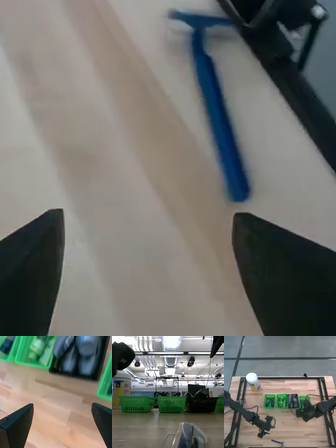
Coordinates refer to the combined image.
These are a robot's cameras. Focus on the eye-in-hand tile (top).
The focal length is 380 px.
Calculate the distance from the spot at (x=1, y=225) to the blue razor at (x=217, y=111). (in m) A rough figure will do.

0.14 m

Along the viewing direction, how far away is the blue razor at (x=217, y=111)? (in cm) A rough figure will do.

23 cm

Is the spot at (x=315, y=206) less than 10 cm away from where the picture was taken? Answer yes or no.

no

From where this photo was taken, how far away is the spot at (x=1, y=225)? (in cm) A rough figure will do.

18 cm

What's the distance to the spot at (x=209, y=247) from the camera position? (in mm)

200 mm

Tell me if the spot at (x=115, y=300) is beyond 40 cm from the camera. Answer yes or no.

no

